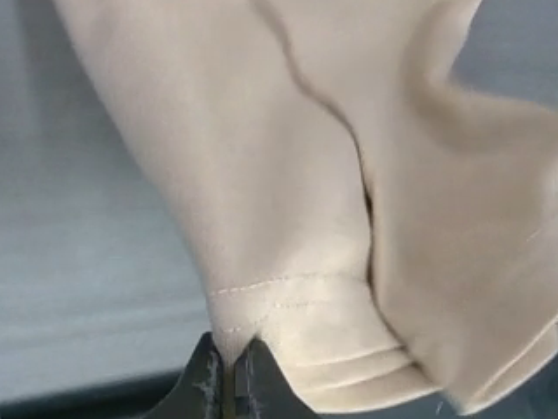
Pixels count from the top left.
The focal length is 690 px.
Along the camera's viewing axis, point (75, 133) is 25 cm out.
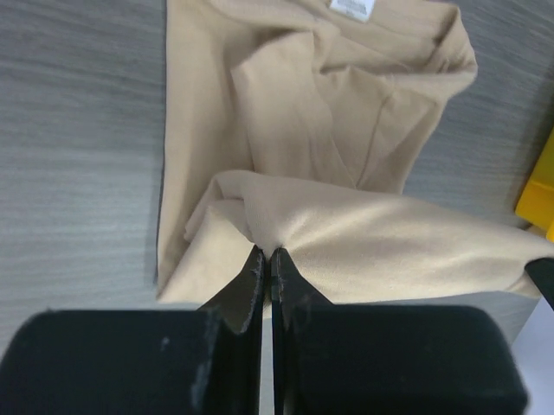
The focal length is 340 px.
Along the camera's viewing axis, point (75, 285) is 23 cm out.
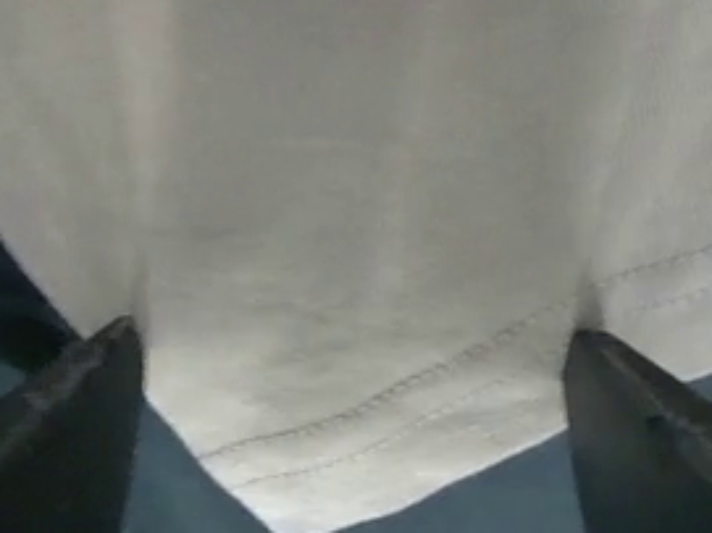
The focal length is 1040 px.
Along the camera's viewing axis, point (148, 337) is 15 cm out.
